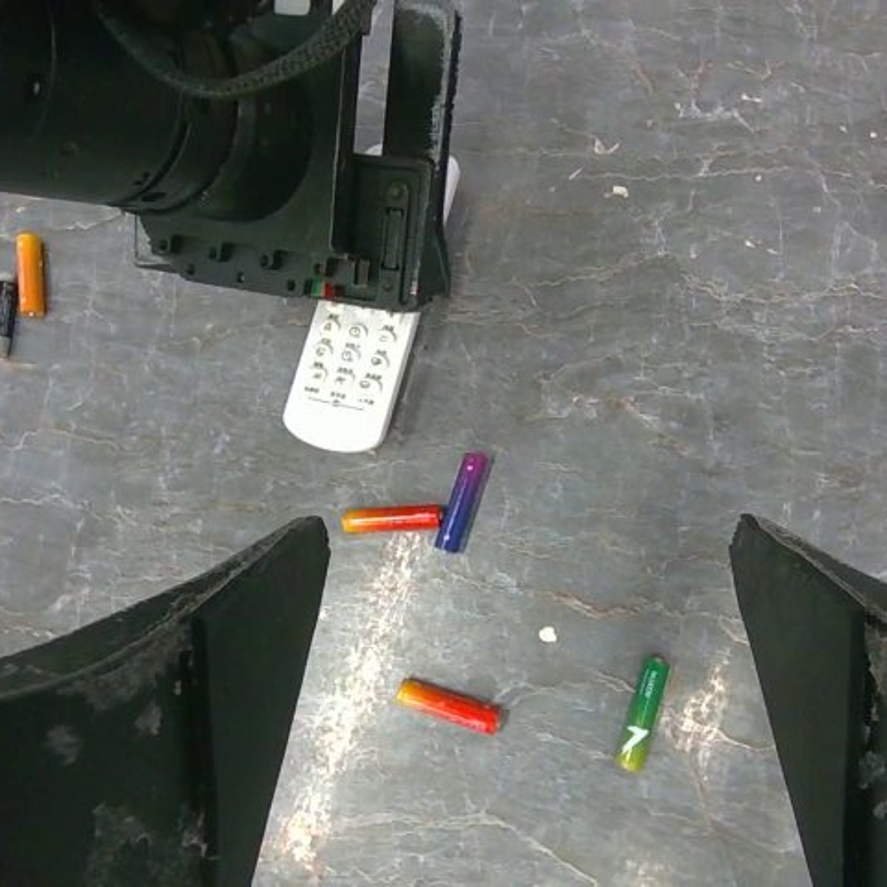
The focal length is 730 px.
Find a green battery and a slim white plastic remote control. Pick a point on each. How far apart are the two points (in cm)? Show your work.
Green battery: at (643, 710), depth: about 28.3 cm
Slim white plastic remote control: at (344, 396), depth: about 30.9 cm
Difference in the image plane: about 17.6 cm
Depth difference = 30.9 - 28.3 = 2.6 cm
Straight-line distance = sqrt(difference in the image plane^2 + depth difference^2) = sqrt(17.6^2 + 2.6^2) = 17.8 cm
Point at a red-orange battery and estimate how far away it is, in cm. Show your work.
Location: (468, 712)
Edges: (400, 690), (500, 723)
Span in pixels = sqrt((500 - 400)^2 + (723 - 690)^2) = 105 px
True span: about 4.3 cm
Depth = focal length * true span / span in pixels = 730 * 4.3 / 105 = 29.9 cm
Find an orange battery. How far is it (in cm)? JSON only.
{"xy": [32, 278], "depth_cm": 35.7}
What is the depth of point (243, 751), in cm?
10.7
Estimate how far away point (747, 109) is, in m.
0.34
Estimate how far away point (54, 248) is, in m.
0.37
